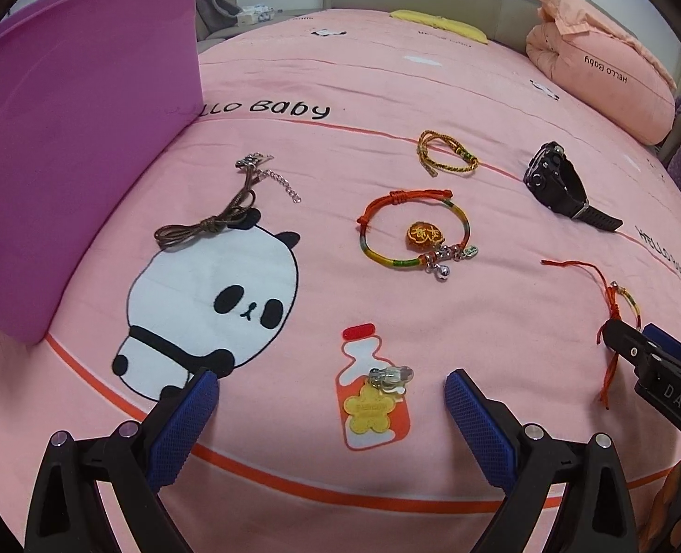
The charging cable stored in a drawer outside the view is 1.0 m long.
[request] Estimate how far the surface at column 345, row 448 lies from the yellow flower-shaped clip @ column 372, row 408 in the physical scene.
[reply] About 0.8 in
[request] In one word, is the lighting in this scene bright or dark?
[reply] Bright
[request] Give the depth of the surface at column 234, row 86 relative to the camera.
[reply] About 11.2 in
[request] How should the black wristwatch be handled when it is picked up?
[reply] It should be grasped gently by its strap to avoid scratching the watch face.
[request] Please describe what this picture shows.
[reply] A pair of gripper jaws is positioned over a printed pink fabric surface on which several bracelets, a watch and other small accessories are laid out beside a purple container.
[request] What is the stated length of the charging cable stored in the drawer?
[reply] It is 1.0 m.
